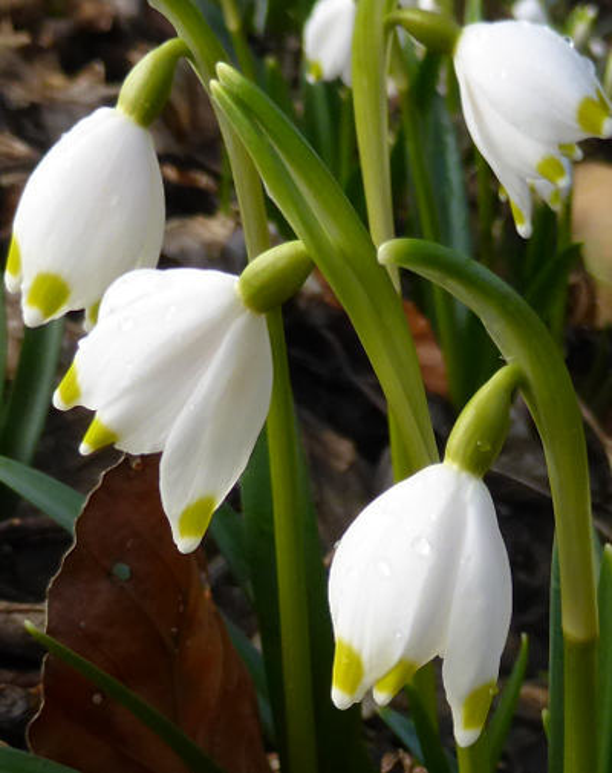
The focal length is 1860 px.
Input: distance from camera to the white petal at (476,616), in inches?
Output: approx. 5.8 inches
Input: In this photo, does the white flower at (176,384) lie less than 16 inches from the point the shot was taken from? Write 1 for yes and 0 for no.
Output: 1
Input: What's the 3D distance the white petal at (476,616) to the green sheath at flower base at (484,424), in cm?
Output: approx. 1.5 centimetres
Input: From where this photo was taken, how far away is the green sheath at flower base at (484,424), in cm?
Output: approx. 14.9 centimetres
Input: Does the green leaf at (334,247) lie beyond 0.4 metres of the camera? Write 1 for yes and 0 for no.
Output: 0
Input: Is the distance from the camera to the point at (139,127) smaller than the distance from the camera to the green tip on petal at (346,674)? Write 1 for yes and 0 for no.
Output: 0
